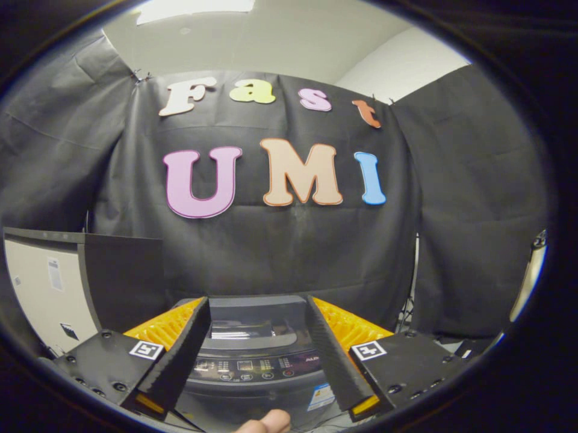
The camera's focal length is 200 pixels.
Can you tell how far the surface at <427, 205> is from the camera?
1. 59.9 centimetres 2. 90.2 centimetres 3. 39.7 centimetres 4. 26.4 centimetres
2
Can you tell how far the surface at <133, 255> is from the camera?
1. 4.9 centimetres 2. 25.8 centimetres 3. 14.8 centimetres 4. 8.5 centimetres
2
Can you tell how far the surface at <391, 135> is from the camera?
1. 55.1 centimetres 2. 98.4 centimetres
2
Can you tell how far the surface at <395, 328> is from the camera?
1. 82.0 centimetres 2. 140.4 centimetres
1
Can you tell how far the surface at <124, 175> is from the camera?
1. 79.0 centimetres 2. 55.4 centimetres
2
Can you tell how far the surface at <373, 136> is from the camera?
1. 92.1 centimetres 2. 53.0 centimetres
1
